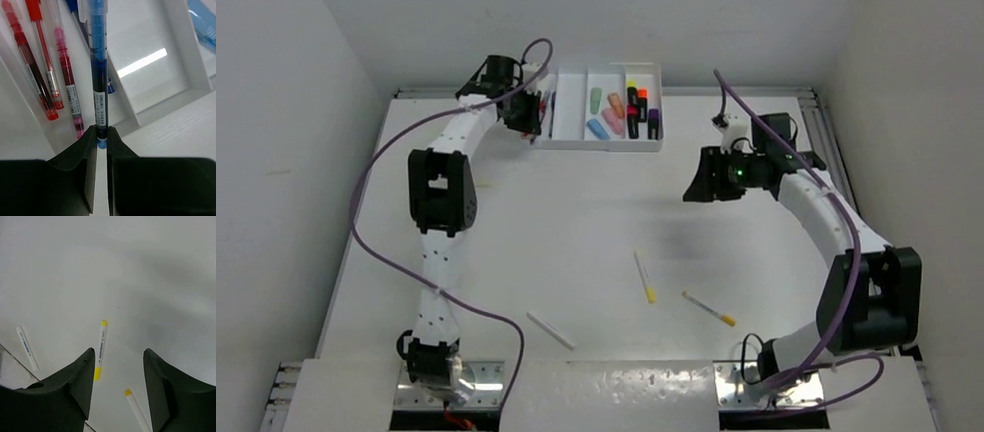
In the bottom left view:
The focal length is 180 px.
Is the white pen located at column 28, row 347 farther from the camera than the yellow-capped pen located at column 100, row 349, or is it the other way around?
white pen
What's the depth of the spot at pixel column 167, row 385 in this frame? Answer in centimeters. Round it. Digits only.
7
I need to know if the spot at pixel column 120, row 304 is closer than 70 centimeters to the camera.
Yes.
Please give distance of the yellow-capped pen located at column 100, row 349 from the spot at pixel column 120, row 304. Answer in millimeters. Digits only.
98
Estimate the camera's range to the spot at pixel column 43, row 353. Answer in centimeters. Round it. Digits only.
44
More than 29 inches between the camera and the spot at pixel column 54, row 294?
No.
